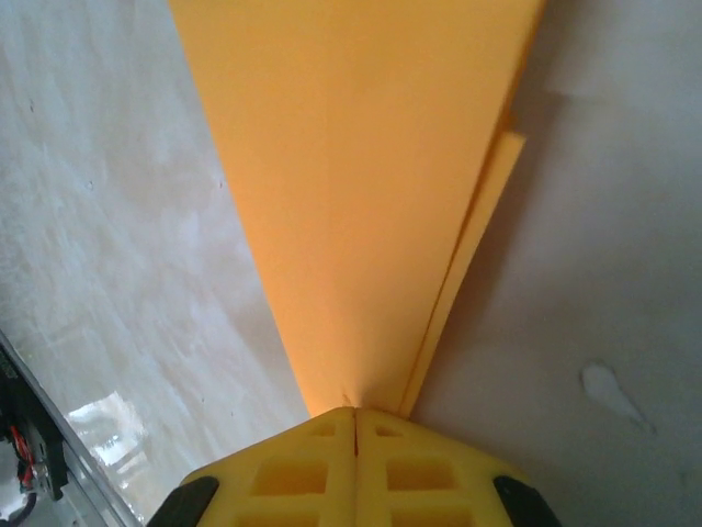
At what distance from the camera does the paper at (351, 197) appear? The paper at (351, 197) has a depth from the camera of 8.0 centimeters.
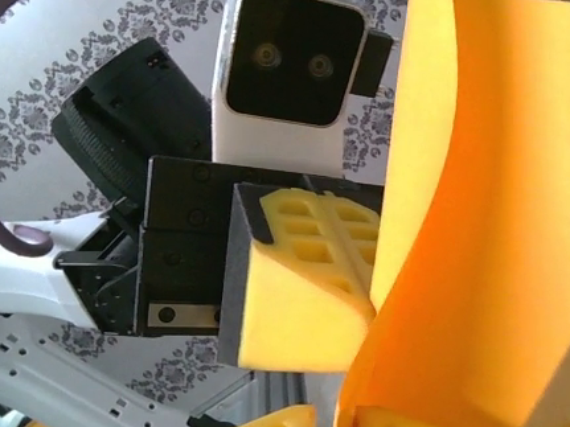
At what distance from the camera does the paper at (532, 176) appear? The paper at (532, 176) has a depth from the camera of 8.5 centimeters.
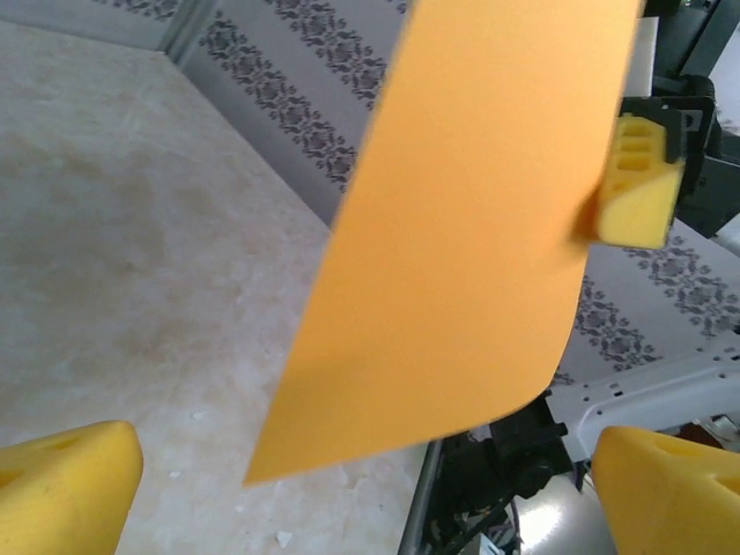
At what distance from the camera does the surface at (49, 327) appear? The surface at (49, 327) has a depth from the camera of 32.7 centimeters.
